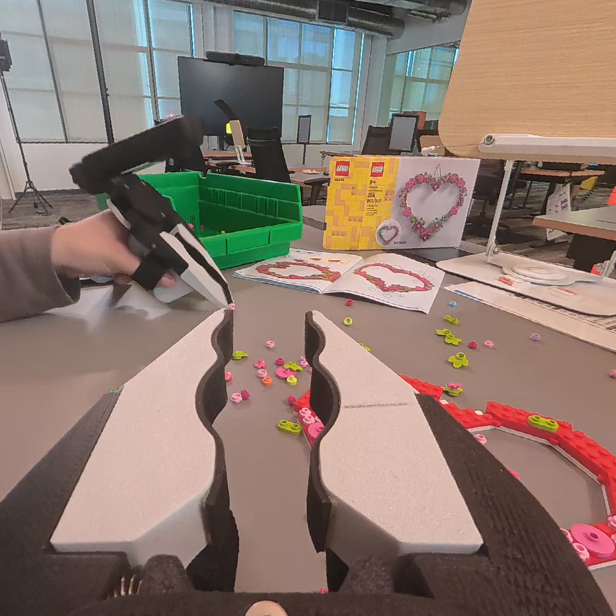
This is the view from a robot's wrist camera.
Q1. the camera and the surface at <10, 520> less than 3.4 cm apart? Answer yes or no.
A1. no

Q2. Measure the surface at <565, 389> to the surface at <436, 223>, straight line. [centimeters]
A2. 43.6 cm

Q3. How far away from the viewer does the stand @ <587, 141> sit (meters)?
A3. 0.495 m

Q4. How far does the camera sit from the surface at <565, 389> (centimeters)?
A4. 32.4 cm

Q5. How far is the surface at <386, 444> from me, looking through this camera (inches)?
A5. 3.2 in

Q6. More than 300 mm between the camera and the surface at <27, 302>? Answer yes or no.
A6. yes

